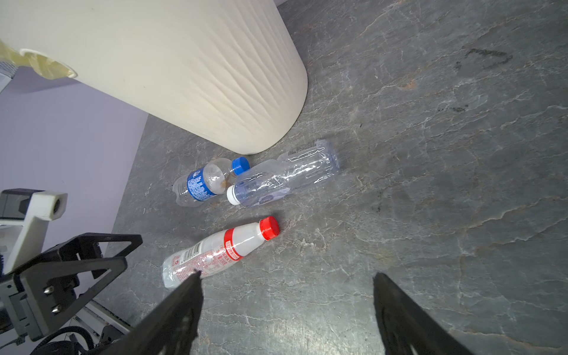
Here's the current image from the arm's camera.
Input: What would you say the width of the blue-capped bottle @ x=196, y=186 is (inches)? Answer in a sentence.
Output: Edge to edge, the blue-capped bottle @ x=196, y=186 spans 2.1 inches.
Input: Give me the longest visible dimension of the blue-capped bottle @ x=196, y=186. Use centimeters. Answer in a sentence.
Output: Measured along its longest side, the blue-capped bottle @ x=196, y=186 is about 15.3 centimeters.
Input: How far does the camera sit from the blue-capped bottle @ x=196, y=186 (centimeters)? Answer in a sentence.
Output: From the lens, the blue-capped bottle @ x=196, y=186 is about 36.0 centimeters away.
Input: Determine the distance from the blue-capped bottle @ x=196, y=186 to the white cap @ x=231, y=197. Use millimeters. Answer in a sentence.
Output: The blue-capped bottle @ x=196, y=186 and the white cap @ x=231, y=197 are 83 millimeters apart.
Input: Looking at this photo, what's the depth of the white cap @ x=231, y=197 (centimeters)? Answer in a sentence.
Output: From where the picture was taken, the white cap @ x=231, y=197 is about 32.4 centimeters away.
